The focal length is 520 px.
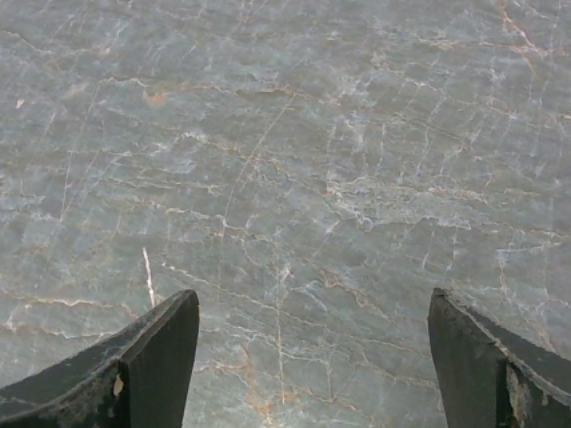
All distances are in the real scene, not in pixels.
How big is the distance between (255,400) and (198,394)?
0.114ft

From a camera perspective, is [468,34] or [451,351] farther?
[468,34]

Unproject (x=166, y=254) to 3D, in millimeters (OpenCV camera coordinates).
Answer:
(-79, 27, 352)

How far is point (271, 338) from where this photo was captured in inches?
12.08

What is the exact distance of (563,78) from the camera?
13.72 inches

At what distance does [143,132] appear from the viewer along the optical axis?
409 millimetres

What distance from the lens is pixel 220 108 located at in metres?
0.404

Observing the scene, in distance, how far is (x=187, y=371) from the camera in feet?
0.449

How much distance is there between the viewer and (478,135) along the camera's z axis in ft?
1.123

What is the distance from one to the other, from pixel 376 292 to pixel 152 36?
0.303m

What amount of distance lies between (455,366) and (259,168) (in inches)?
10.45

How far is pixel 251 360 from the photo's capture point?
303 mm

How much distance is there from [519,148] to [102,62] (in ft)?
1.130

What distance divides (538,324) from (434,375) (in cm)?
6.4

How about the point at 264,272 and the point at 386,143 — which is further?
the point at 386,143

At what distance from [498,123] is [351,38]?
0.446 ft

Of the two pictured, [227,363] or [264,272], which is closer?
[227,363]

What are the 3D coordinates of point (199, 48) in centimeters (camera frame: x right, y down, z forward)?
(-7.0, -13.6, 44.1)

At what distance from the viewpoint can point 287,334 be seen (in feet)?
1.003

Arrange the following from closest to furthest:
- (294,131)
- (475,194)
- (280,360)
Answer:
1. (280,360)
2. (475,194)
3. (294,131)

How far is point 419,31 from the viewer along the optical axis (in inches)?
15.64

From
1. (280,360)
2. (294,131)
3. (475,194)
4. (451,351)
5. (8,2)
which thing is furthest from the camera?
(8,2)

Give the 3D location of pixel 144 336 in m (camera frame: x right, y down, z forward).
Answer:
(-0.029, 0.026, 0.110)
